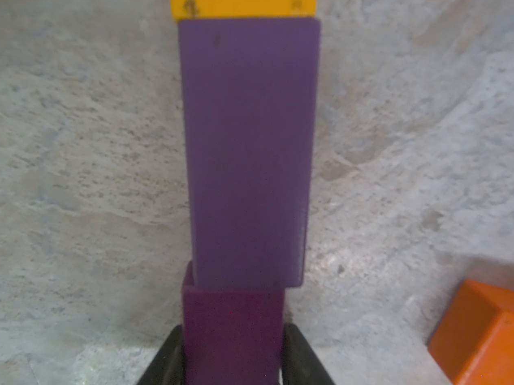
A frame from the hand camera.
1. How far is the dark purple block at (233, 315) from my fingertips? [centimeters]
About 2.5cm.
